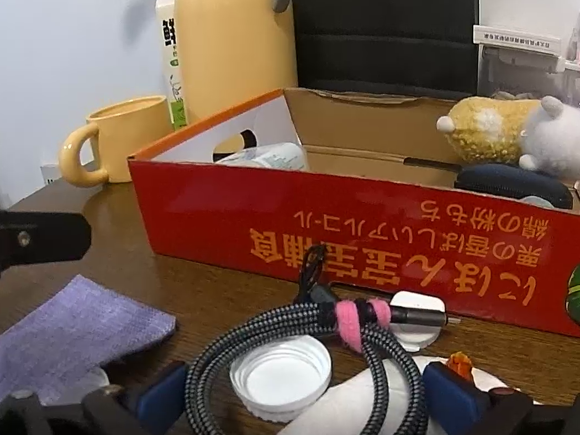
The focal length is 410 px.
Prompt: The box at (x=376, y=197) — depth (cm)?
Response: 18.4 centimeters

Prompt: How wide do my fingers need to spread to hold the white lid at (x=278, y=378) (cm)?
Response: 3.9 centimeters

Prompt: For this photo, is the white lid at (x=278, y=378) or the purple cloth at (x=87, y=326) closer to the camera?
Response: The white lid

Prompt: What distance is there between the box at (x=376, y=197) and the purple cloth at (x=87, y=326) (cm)?
Response: 16.8 centimeters

